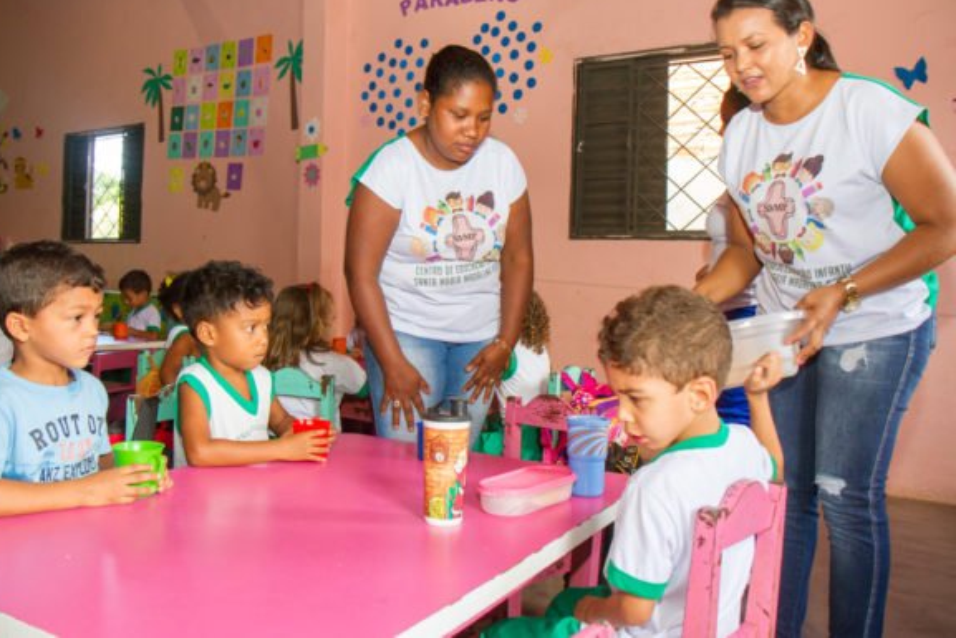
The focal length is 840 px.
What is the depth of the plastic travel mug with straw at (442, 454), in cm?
125.8
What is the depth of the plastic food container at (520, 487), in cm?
138.6
